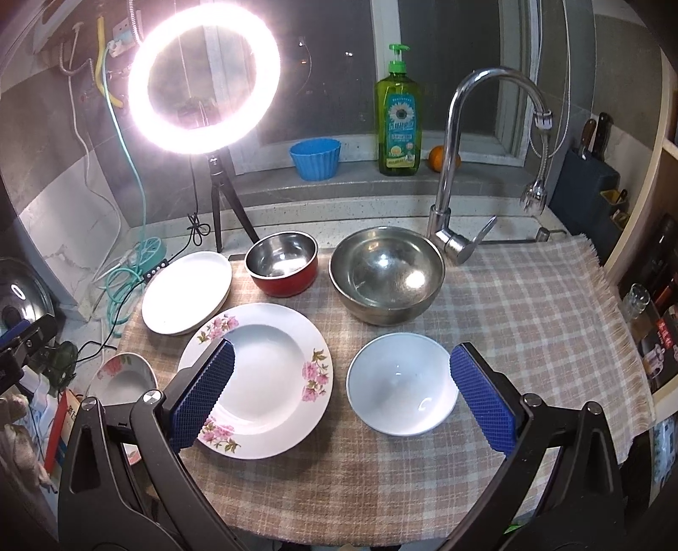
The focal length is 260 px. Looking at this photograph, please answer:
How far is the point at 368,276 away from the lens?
1.122 ft

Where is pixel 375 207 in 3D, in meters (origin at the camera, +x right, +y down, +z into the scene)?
(0.077, -0.129, 0.523)

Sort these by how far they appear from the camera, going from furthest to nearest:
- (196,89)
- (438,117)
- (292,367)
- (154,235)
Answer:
(154,235) > (438,117) > (196,89) > (292,367)

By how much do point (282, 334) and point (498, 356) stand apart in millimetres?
273

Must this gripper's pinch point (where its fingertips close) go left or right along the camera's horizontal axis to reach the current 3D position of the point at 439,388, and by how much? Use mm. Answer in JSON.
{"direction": "right", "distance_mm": 97}

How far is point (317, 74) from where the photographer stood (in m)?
0.445

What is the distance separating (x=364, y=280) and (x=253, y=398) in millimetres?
200

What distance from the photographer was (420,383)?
24.3cm

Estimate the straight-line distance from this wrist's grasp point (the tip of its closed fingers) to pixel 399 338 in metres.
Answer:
0.144

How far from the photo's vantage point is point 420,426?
194 millimetres

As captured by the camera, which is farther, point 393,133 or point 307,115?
point 307,115

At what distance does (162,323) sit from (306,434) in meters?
0.283

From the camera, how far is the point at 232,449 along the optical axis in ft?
0.671

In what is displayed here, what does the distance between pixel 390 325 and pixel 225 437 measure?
231 millimetres

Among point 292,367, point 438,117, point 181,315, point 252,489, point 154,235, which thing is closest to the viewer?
point 252,489

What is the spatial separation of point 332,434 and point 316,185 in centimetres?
43.7

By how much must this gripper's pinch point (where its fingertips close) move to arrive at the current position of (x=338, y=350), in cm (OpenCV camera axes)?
(0.0, 5.9, 17.6)

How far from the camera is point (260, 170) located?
0.586 meters

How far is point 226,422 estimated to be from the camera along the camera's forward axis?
233 millimetres

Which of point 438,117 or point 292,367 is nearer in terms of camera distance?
point 292,367

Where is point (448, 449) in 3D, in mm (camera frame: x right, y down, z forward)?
(115, 185, 208)

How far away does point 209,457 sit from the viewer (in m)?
0.211

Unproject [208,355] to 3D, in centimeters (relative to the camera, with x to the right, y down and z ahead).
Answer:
(-5.0, 3.3, 9.0)

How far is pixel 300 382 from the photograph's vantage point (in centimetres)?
26.5

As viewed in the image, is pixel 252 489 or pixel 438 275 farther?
pixel 438 275

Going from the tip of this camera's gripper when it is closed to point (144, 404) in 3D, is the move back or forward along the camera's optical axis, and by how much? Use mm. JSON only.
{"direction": "back", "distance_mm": 71}

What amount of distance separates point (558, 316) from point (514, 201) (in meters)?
0.310
